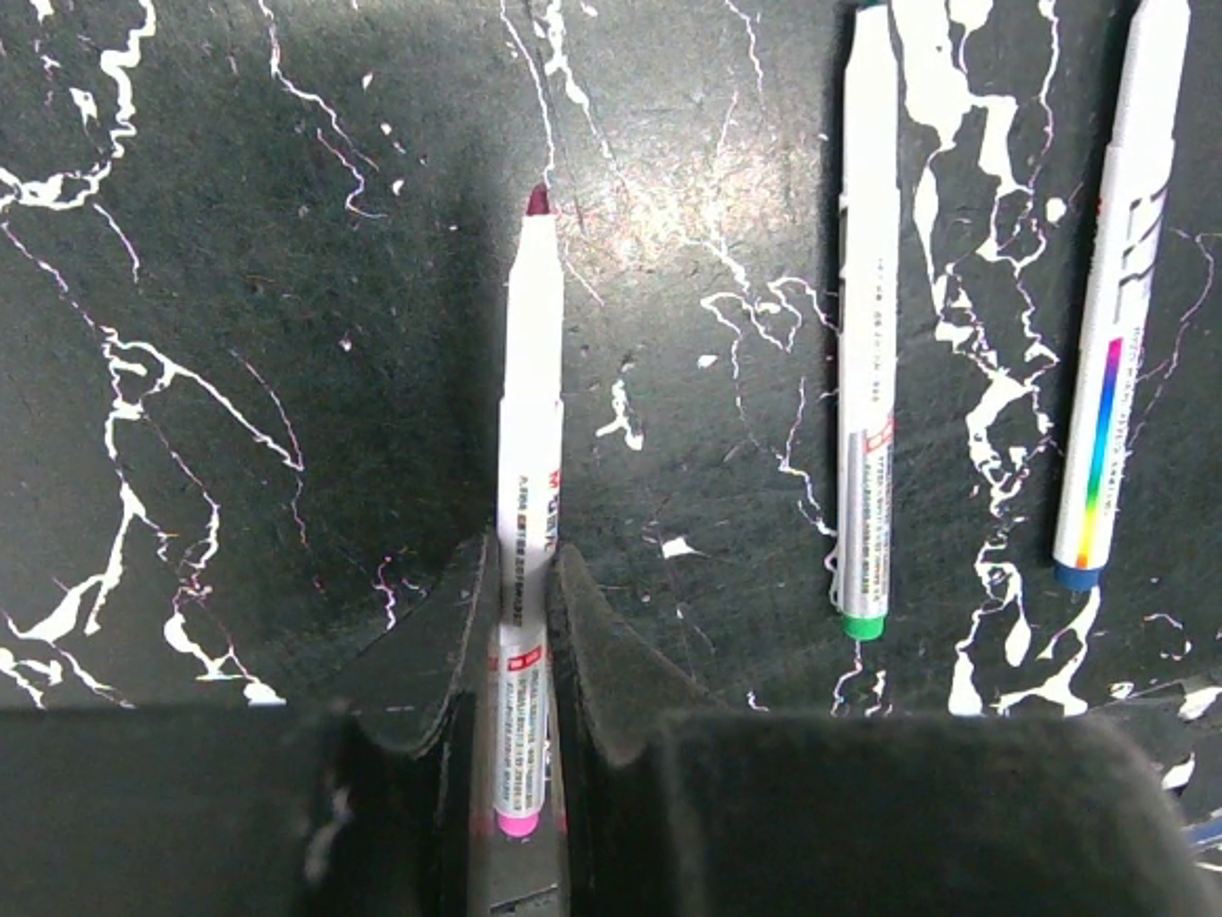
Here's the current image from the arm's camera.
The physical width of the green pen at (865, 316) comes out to 10 mm.
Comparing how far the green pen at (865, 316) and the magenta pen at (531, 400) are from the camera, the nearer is the magenta pen.
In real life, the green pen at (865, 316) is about 129 mm long.
